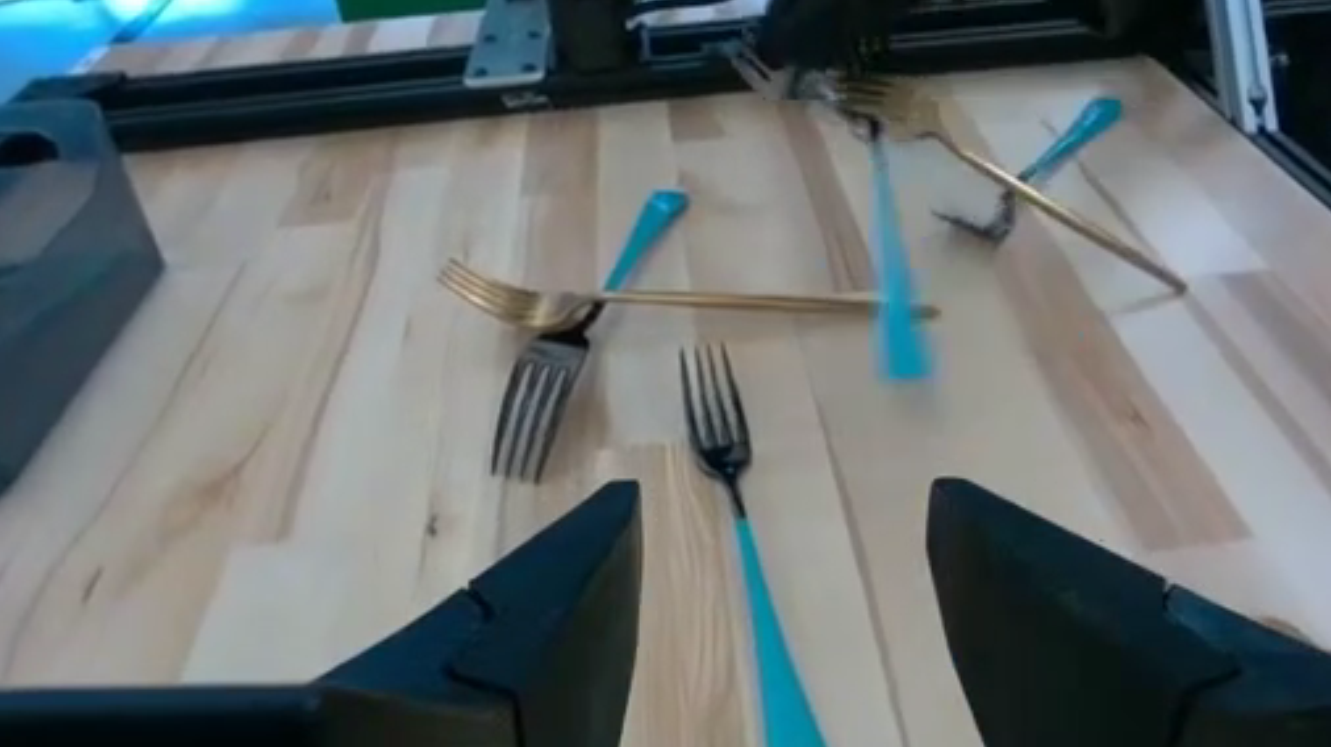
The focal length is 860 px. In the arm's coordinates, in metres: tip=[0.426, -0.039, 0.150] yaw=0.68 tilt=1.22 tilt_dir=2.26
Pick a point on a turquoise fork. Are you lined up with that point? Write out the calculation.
Turquoise fork: at (745, 551)
Where the gripper would land if it went straight down: below the picture
Error right in the picture ≈ -0.004 m
Error up in the picture ≈ 0.109 m
Picture right, in the arm's axes = (cos(yaw), sin(yaw)) = (cos(0.68), sin(0.68)) = (0.778, 0.629)
Picture up, in the arm's axes = (-sin(yaw), cos(yaw)) = (-0.629, 0.778)
Move = error right * picture right + error up * picture up = -0.004 * (0.778, 0.629) + 0.109 * (-0.629, 0.778) = (-0.072, 0.082) m
New position = tip + move = (0.426, -0.039) + (-0.072, 0.082) = (0.354, 0.043) m
Distance to move = sqrt((-0.072)^2 + 0.082^2) = 0.109 m
Lined up (within 0.02 m)? 0.109 >= 0.02, so no
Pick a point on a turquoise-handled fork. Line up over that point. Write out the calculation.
Turquoise-handled fork: at (898, 261)
Where the gripper would land if it went straight down: below the picture
Error right in the picture ≈ 0.073 m
Error up in the picture ≈ 0.268 m
Picture right, in the arm's axes = (cos(yaw), sin(yaw)) = (cos(0.68), sin(0.68)) = (0.778, 0.629)
Picture up, in the arm's axes = (-sin(yaw), cos(yaw)) = (-0.629, 0.778)
Move = error right * picture right + error up * picture up = 0.073 * (0.778, 0.629) + 0.268 * (-0.629, 0.778) = (-0.112, 0.254) m
New position = tip + move = (0.426, -0.039) + (-0.112, 0.254) = (0.314, 0.215) m
Distance to move = sqrt((-0.112)^2 + 0.254^2) = 0.278 m
Lined up to begin with (within 0.02 m)? 0.278 >= 0.02, so no
